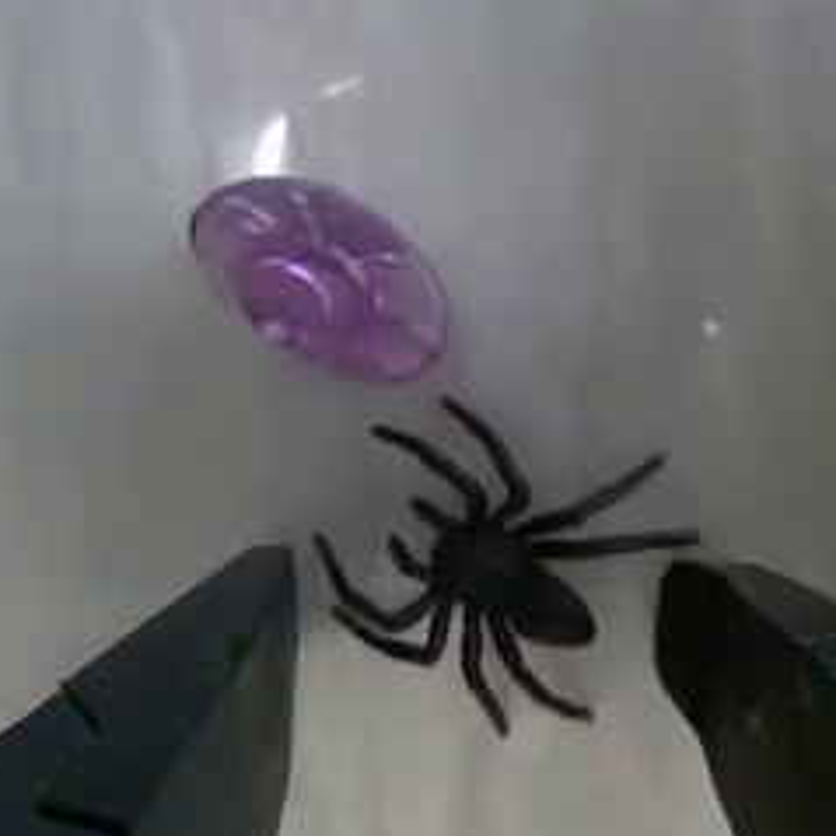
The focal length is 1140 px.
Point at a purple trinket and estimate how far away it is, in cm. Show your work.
Position in the image: (320, 281)
Edges: (203, 202), (444, 352)
Apparent size = √((444 - 203)² + (352 - 202)²) = 284 px
Real size ≈ 2.4 cm
Depth = focal length × real size / apparent size = 1140 × 2.4 / 284 = 9.6 cm
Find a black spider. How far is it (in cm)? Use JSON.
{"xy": [484, 582], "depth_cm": 10.4}
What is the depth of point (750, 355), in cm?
9.8
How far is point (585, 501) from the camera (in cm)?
10.2
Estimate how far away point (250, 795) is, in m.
0.08
